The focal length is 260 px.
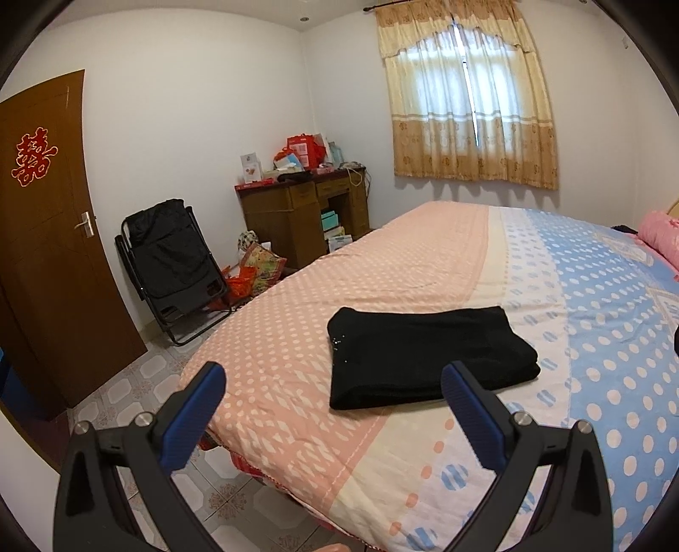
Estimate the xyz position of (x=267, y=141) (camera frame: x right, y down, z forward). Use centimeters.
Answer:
(-56.4, -131.9, 199.2)

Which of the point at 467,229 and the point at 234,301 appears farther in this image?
the point at 234,301

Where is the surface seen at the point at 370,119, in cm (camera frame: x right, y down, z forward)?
(38.2, -163.7, 209.5)

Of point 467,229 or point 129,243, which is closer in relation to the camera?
point 467,229

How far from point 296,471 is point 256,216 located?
1.96 m

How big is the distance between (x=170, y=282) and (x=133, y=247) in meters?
0.35

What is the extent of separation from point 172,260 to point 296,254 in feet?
2.85

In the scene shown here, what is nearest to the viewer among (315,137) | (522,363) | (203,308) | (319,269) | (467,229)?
(522,363)

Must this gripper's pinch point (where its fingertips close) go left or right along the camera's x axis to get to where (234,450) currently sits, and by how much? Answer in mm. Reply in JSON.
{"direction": "left", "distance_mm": 115}

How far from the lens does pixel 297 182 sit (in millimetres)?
1701

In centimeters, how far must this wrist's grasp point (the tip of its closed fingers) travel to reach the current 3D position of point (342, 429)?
15.9

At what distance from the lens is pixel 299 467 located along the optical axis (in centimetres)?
21.1

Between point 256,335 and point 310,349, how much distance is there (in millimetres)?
109

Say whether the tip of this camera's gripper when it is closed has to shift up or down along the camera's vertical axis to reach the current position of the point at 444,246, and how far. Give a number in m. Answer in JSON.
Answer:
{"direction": "up", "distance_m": 0.161}

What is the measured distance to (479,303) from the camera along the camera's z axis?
0.43 metres

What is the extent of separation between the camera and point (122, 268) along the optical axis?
1304 mm

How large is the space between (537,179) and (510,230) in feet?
4.43

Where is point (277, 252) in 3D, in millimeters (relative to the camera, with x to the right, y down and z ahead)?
(-405, -292, 1949)

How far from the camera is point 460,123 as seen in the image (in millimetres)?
1639

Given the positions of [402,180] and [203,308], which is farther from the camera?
[402,180]

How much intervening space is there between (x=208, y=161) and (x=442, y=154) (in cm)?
189.9

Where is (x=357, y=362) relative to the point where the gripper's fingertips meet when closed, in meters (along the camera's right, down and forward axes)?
(0.031, 0.048, 0.160)

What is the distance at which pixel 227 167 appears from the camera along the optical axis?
5.828 ft

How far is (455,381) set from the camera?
89mm

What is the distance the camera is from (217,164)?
1703 millimetres

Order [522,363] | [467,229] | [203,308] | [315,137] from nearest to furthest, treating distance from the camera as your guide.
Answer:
[522,363] → [467,229] → [203,308] → [315,137]

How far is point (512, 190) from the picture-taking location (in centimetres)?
168.9
